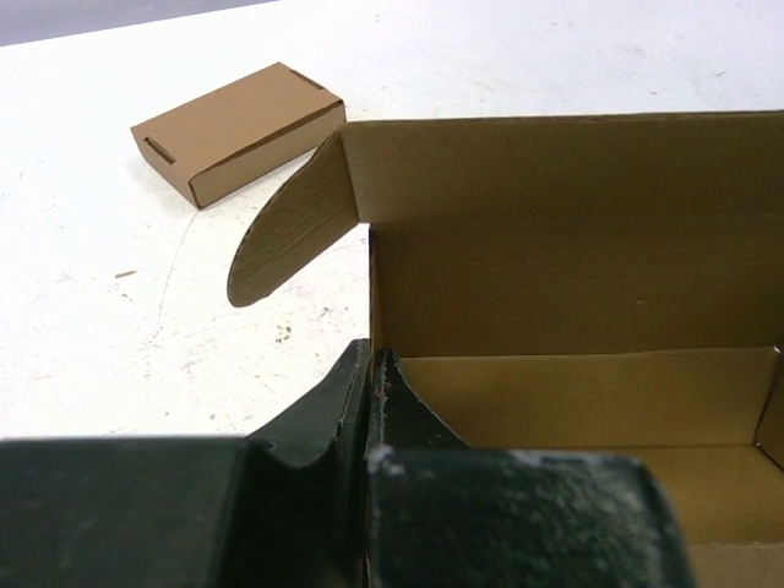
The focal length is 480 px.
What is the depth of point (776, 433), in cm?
20.7
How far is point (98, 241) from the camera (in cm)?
30.4
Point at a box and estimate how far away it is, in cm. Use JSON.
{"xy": [218, 141], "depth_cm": 32.3}
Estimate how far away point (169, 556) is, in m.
0.029
